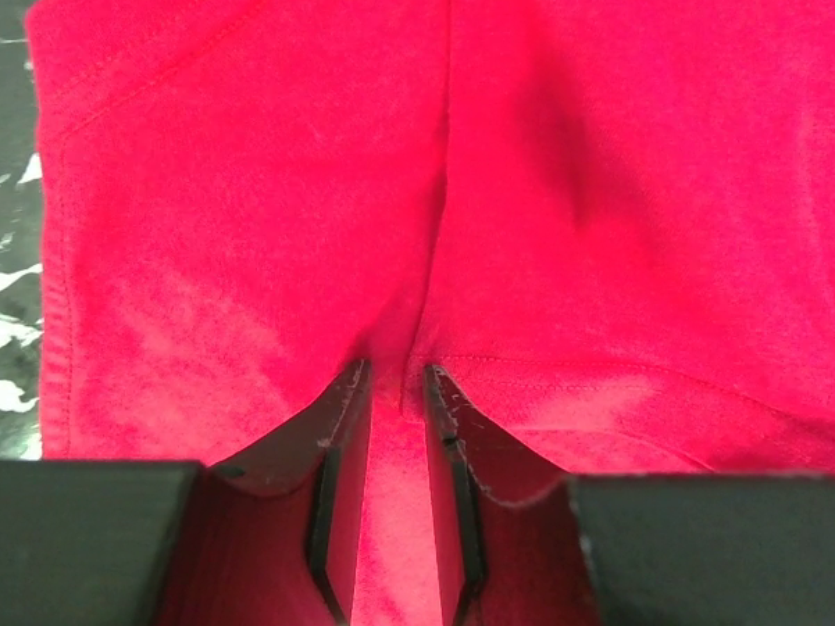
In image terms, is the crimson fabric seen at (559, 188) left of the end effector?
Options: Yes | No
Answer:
No
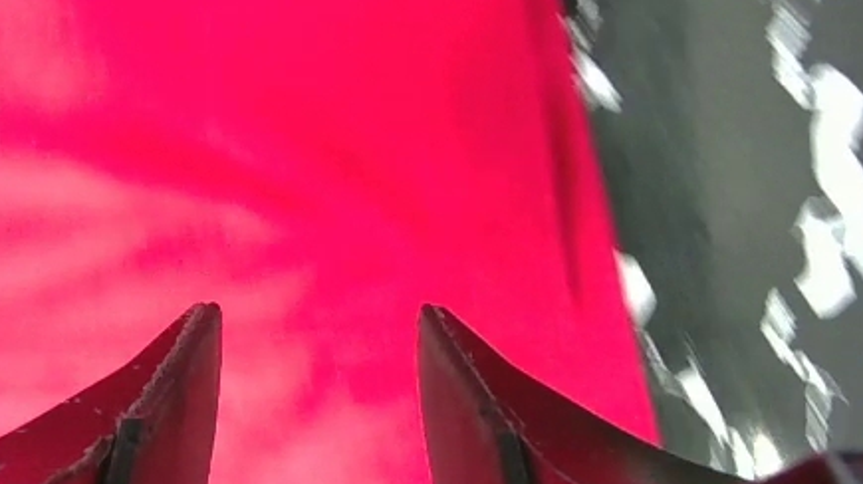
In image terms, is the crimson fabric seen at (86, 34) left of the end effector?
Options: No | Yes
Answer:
Yes
